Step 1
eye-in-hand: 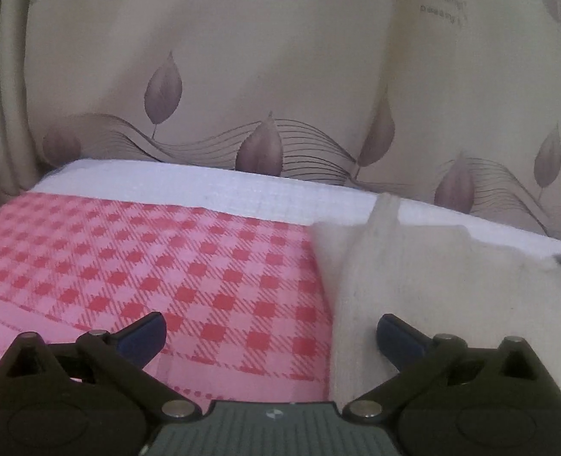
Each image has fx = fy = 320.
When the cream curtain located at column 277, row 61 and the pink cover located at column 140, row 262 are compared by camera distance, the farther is the cream curtain.
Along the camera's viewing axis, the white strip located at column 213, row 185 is 33.0cm out.
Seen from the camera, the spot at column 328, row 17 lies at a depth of 27.9cm.
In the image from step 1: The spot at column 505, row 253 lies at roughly 26.5cm from the camera.
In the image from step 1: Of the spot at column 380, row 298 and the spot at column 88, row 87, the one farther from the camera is the spot at column 88, row 87.
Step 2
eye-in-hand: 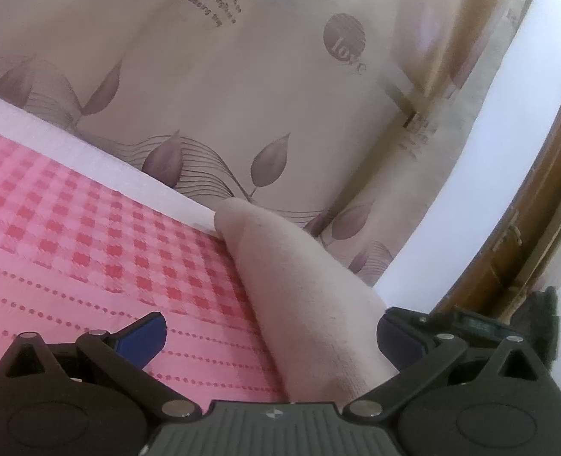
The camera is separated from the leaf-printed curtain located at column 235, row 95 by 40.0cm.
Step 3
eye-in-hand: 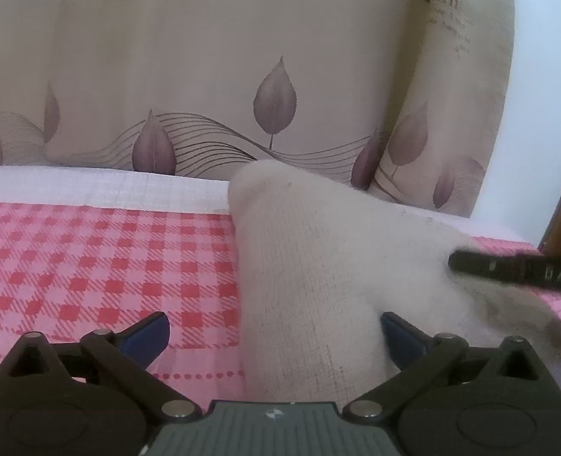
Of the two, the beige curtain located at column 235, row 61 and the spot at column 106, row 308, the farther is the beige curtain located at column 235, row 61.
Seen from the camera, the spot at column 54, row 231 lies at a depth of 21.6cm.
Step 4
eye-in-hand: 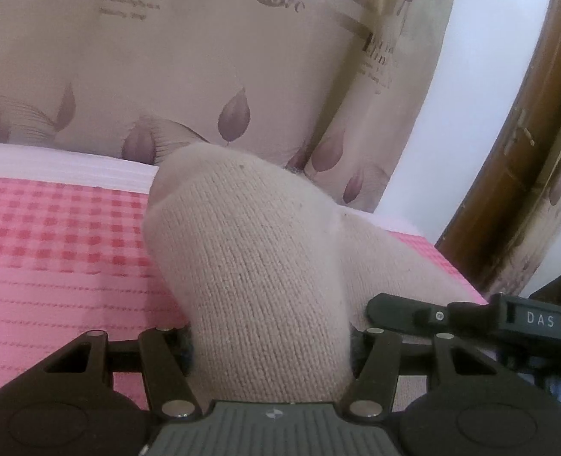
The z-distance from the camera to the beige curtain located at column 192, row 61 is 40.2cm.
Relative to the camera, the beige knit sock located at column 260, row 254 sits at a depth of 11.3cm.
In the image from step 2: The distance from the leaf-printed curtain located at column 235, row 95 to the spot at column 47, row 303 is 35.2cm.
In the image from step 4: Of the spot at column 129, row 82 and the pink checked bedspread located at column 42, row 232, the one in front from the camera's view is the pink checked bedspread located at column 42, row 232.
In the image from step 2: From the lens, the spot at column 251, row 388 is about 18.6cm away.
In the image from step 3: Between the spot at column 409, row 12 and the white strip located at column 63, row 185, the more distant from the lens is the spot at column 409, row 12.
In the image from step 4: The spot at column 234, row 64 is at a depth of 43.0cm.
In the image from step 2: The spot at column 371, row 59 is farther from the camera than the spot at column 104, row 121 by 11.5cm.
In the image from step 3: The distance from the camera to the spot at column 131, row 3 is 24.6cm.
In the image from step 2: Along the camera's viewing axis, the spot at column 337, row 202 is 55.6cm out.
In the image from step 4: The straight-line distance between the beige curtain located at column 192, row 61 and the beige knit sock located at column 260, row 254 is 39.8cm.
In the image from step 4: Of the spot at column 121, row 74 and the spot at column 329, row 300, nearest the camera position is the spot at column 329, row 300.
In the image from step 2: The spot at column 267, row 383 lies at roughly 20.1cm from the camera.
